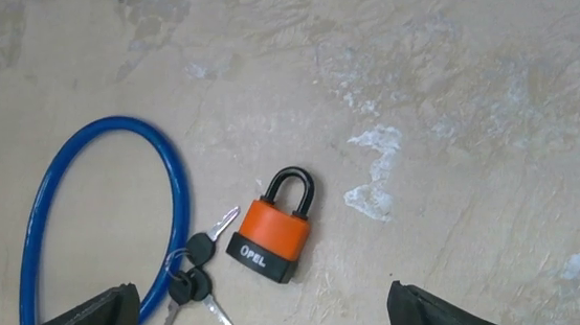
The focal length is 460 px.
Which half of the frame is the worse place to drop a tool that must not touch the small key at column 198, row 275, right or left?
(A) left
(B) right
A
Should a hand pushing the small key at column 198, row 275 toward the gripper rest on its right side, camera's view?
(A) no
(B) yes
A
